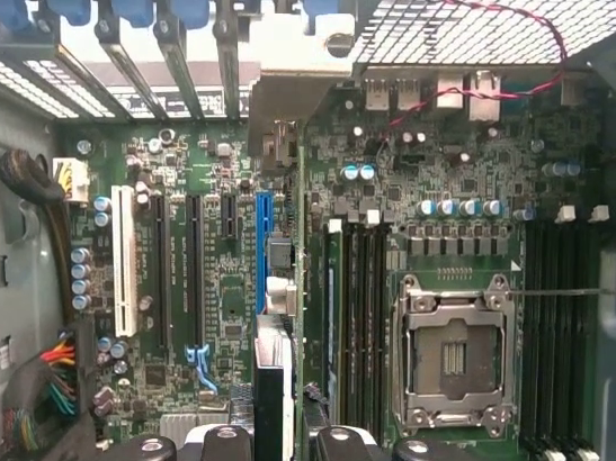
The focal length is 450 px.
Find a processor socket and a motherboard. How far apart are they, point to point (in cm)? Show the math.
Processor socket: at (453, 346), depth ~ 26.9 cm
Motherboard: at (199, 178), depth ~ 26.2 cm
Offset across the image ~ 18.4 cm
Depth offset = 26.9 - 26.2 = 0.7 cm
Distance = sqrt(offset across the image**2 + depth offset**2) = sqrt(18.4**2 + 0.7**2) = 18.4 cm
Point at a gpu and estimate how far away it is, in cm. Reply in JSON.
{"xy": [269, 401], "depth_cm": 12.2}
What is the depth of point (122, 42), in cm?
15.4
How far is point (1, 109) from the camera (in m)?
0.203
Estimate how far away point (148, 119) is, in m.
0.256
